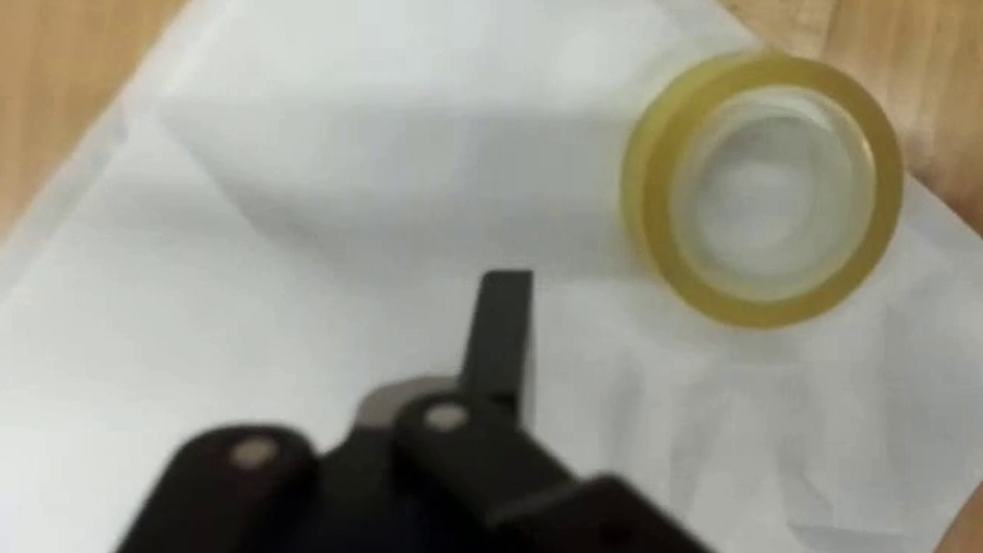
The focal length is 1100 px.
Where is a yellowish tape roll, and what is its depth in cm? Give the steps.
Position in the image: (761, 111)
Endpoints: (666, 87), (861, 282)
Apparent size = sqrt((861 - 666)**2 + (282 - 87)**2) = 276 px
Physical size ~ 4.9 cm
Distance = focal length * physical size / apparent size = 1100 * 4.9 / 276 = 19.5 cm
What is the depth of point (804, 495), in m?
0.21
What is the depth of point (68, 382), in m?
0.18
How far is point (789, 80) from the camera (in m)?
0.18
